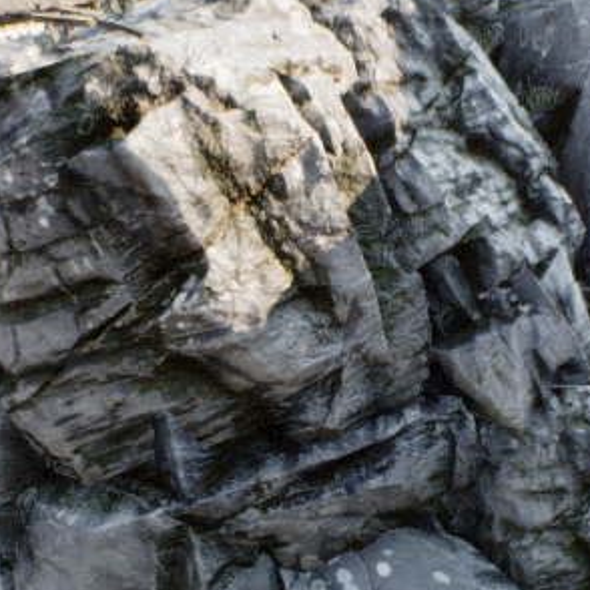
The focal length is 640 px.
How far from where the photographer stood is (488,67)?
9.35 metres

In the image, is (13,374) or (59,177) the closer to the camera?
(59,177)

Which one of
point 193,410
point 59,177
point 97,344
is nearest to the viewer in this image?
point 59,177

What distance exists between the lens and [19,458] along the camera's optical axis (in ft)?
24.5

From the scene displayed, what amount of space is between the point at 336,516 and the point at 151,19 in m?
5.81

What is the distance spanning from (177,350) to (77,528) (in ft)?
8.07

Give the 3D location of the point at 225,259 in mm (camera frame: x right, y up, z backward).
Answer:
(-672, 278, -6649)

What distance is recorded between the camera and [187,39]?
6436 millimetres

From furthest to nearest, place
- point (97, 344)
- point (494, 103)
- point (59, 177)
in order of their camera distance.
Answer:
point (494, 103) > point (97, 344) > point (59, 177)

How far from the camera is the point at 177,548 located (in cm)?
746

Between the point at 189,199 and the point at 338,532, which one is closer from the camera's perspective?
the point at 189,199

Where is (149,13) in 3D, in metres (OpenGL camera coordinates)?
(-1.42, 2.68, -7.23)

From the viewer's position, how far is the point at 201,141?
6.43m

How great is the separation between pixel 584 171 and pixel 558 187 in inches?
19.7

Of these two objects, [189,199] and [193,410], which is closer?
[189,199]

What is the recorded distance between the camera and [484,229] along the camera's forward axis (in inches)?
299

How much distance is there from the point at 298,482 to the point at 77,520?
103 inches

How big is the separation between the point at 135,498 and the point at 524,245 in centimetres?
553

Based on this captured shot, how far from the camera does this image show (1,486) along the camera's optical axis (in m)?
7.38

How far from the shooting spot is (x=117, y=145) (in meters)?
6.06

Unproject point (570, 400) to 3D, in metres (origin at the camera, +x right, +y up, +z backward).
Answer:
(3.51, -1.36, -7.87)

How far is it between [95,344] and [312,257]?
2.44 meters

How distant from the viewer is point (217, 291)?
6662 mm
